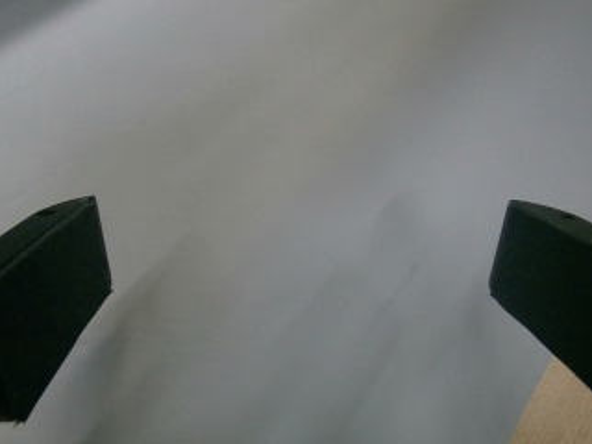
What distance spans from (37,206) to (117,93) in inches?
1.93

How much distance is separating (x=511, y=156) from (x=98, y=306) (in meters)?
0.144

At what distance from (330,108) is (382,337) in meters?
0.083

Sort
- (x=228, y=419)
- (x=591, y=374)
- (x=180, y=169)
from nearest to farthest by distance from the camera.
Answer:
(x=591, y=374), (x=228, y=419), (x=180, y=169)

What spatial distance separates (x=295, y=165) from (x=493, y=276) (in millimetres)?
69

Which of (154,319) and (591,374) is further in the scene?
(154,319)

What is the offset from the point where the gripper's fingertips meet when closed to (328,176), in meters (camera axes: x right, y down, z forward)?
(0.008, -0.017, 0.025)

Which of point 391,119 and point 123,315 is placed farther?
point 391,119

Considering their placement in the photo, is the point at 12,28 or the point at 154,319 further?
the point at 12,28

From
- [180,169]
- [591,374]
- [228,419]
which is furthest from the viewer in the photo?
[180,169]

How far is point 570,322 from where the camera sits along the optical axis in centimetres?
7.7

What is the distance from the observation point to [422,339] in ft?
0.386

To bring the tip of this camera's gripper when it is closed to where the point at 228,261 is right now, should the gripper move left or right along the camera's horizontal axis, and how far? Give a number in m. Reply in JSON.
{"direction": "left", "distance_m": 0.024}

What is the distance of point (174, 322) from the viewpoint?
0.363 ft

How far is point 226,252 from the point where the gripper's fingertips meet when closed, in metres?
0.027

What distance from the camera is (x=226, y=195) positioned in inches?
5.08

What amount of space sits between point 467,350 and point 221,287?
73 mm

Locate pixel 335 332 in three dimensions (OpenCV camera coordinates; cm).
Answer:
(1.1, 3.1, 11.5)

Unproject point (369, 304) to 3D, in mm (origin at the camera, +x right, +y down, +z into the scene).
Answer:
(21, 24, 120)

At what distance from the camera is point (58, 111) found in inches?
5.28

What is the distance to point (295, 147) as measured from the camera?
140 millimetres

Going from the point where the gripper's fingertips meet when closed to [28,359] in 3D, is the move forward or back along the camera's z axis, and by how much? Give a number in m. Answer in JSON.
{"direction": "back", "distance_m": 0.049}

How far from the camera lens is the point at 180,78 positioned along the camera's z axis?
147mm

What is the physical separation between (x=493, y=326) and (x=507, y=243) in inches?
1.64

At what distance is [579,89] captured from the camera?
0.168 m

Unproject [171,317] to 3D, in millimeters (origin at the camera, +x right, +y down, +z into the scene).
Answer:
(-35, 27, 111)

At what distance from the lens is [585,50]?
0.178 m
